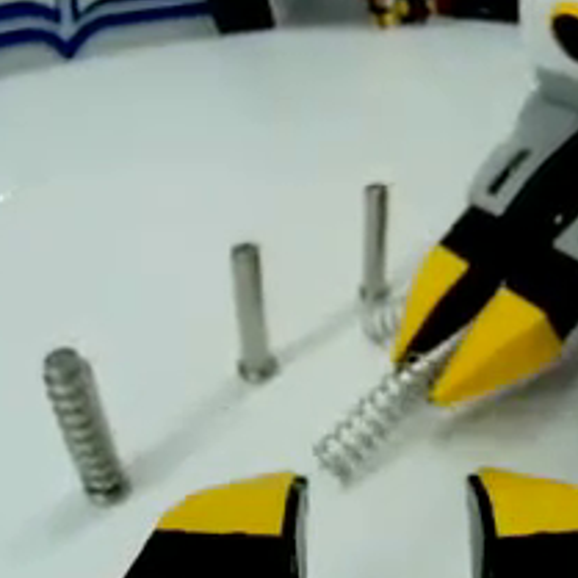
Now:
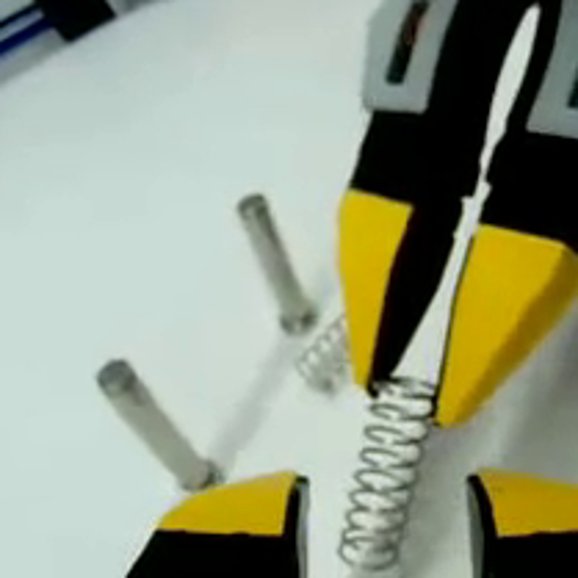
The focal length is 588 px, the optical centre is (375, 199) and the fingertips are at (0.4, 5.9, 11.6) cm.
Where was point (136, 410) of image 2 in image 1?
[247, 283]
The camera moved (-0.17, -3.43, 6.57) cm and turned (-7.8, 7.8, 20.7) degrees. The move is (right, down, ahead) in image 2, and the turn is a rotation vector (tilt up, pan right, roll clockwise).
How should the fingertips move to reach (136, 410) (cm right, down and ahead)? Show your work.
Match in image 1: (247, 283)
Lens distortion: too large to triangulate
Estimated depth ≈ 14.4 cm
Right of the camera ≈ -6.5 cm
Down from the camera ≈ 5.8 cm
From the fingertips = (right, down, depth) − fingertips = (-6.5, 5.8, 14.4) − (0.4, 5.9, 11.6) = (-6.9, -0.1, 2.8) cm
Between the fingers? no
